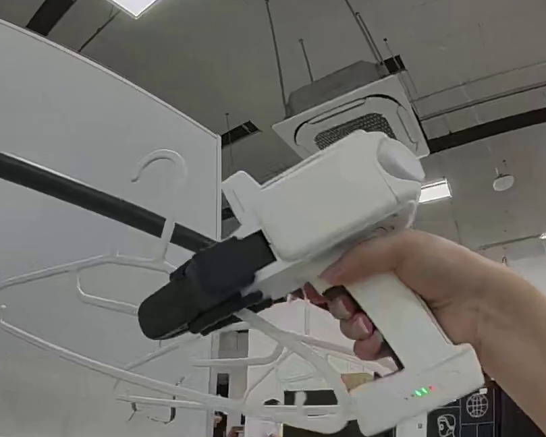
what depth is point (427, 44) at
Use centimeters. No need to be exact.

368

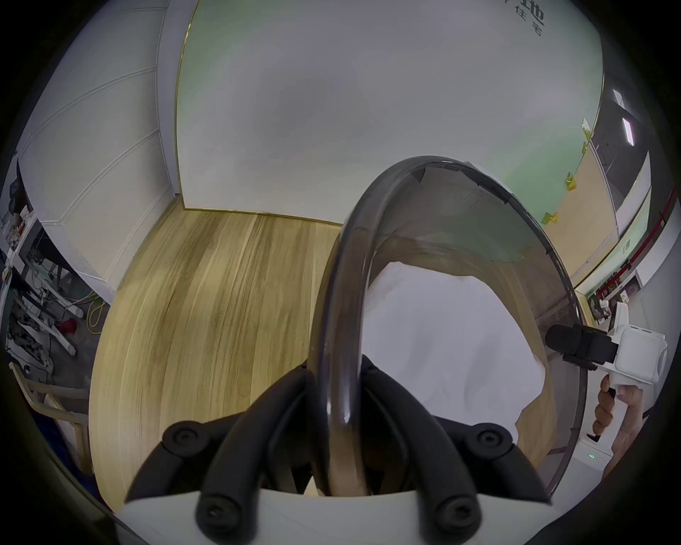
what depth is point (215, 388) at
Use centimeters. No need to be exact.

22

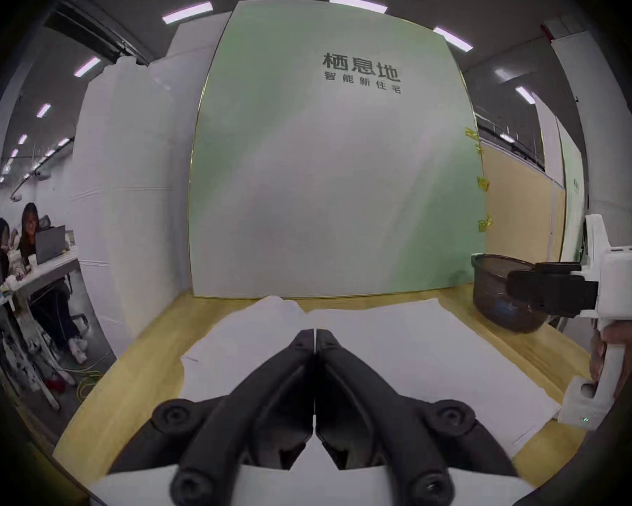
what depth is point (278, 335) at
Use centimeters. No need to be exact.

42

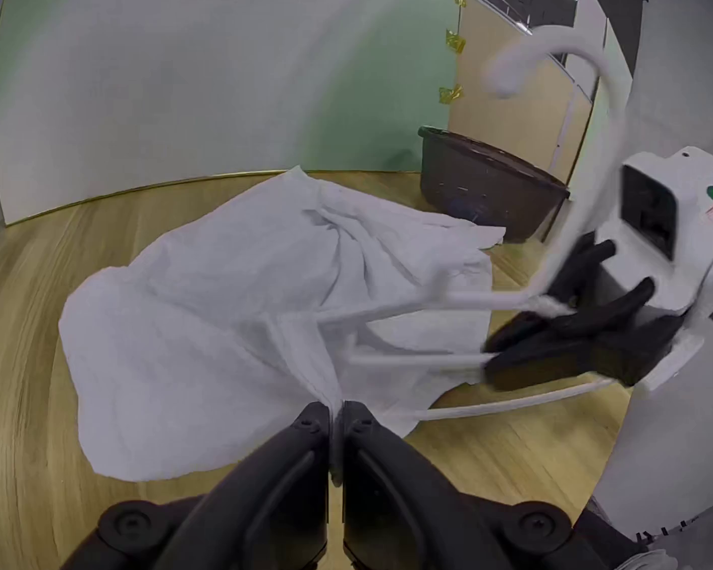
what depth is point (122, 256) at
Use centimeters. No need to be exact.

29

